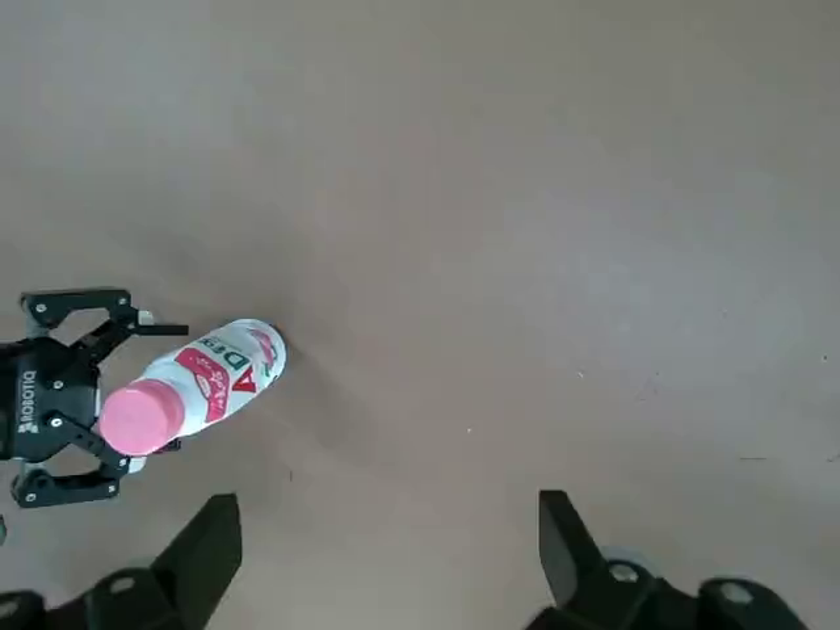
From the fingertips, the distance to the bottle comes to 214 millimetres.
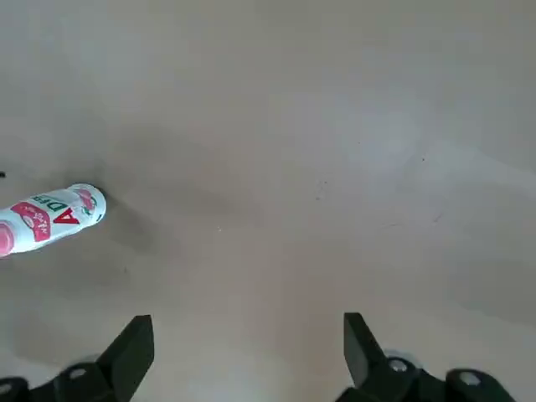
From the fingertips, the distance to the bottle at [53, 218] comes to 342 millimetres.
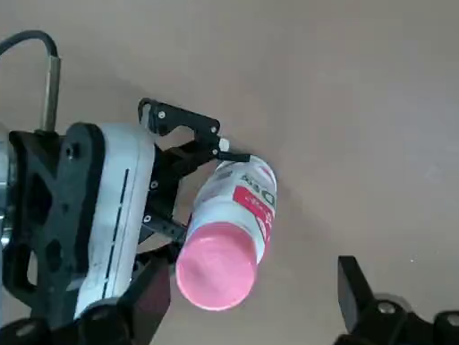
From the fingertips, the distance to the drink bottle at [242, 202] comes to 53 millimetres.
